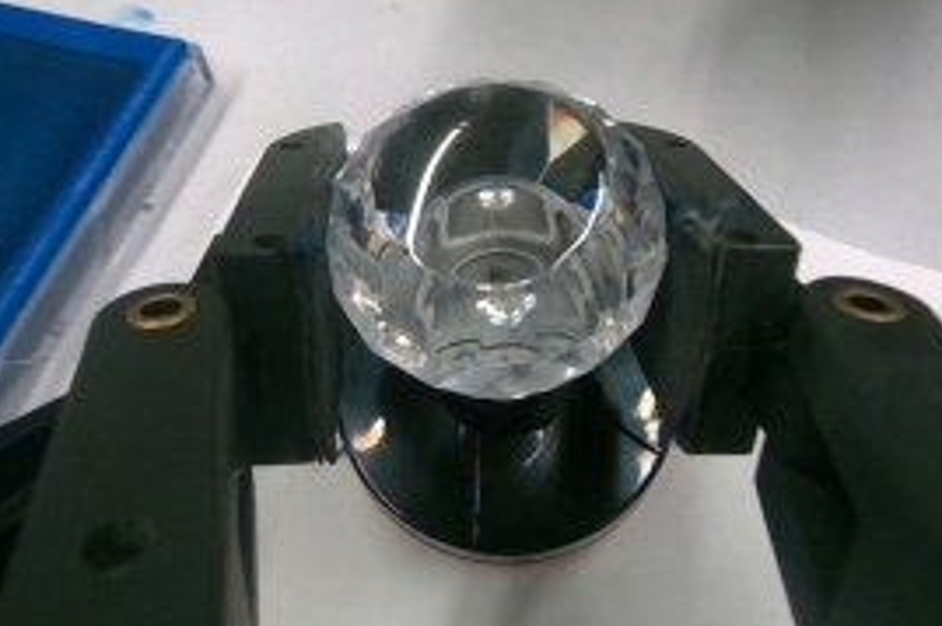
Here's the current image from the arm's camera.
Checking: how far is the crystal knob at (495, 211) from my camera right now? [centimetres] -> 9.0 cm
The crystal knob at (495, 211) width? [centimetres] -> 3.8 cm
